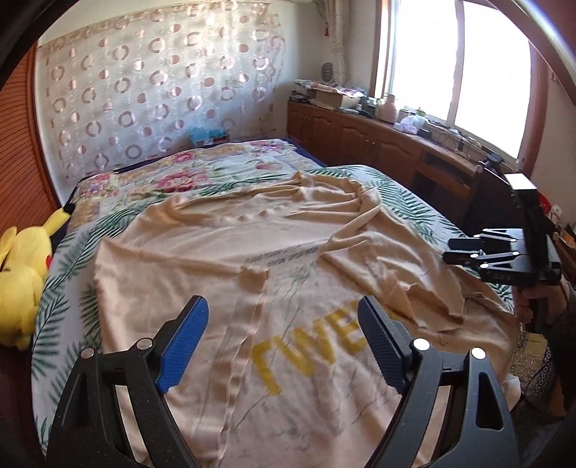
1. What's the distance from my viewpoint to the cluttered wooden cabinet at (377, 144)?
about 129 cm
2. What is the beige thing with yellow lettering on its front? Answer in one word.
Shirt
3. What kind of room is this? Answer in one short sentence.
It is a bedroom with a bed, a wooden cabinet and a bright window.
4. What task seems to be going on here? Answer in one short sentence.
A piece of clothing seems to be getting folded with hand-held grippers.
